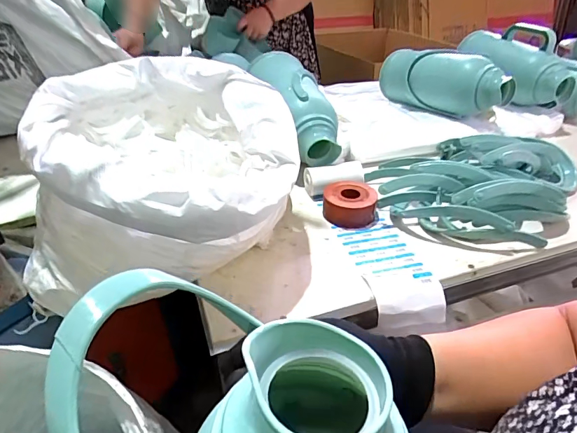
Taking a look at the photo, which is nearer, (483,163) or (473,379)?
(473,379)

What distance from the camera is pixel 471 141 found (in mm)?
820

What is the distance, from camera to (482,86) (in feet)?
3.011

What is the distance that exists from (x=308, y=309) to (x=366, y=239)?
7.66 inches

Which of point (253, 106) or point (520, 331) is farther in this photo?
point (253, 106)

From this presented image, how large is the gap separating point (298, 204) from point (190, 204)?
0.392m

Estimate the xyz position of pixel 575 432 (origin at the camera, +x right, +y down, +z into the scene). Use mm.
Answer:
(147, 110, 206)

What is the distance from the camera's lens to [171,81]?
25.95 inches

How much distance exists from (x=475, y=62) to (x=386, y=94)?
0.882 ft

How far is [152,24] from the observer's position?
135.4cm

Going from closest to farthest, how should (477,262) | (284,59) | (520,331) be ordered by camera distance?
(520,331) < (477,262) < (284,59)

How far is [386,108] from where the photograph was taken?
1.104m

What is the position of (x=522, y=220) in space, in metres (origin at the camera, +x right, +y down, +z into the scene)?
(0.405, 0.007, 0.695)

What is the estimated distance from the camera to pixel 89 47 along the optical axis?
32.54 inches

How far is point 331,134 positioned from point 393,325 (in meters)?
0.405

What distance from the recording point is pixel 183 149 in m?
0.660

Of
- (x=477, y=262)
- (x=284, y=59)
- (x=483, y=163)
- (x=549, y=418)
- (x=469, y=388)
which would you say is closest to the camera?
(x=549, y=418)

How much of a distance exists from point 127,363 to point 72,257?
1.204ft

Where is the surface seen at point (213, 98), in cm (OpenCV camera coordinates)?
(-12.9, -20.2, 68.9)

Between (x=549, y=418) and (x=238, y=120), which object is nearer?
(x=549, y=418)

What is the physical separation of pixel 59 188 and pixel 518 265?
0.694m

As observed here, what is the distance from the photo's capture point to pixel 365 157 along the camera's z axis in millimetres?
947

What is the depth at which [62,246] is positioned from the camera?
53.7 centimetres
